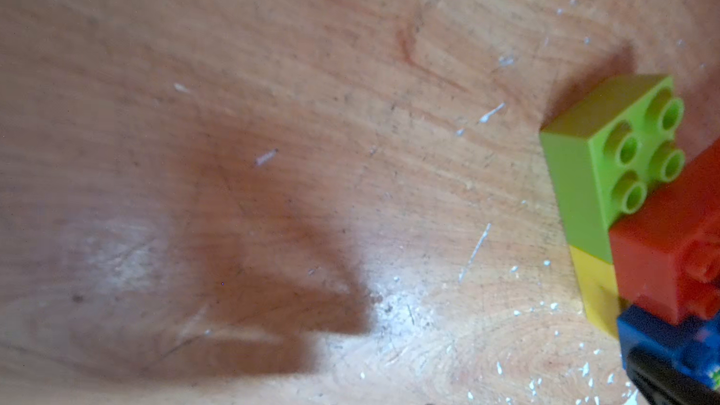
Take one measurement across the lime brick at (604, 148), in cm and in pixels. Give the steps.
True size ≈ 4.2 cm
Edges: (560, 115), (656, 187)
Size in pixels = √((656 − 560)² + (187 − 115)²) = 120 px
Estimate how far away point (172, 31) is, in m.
0.066
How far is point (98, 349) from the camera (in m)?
0.082
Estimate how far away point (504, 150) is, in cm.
10.4
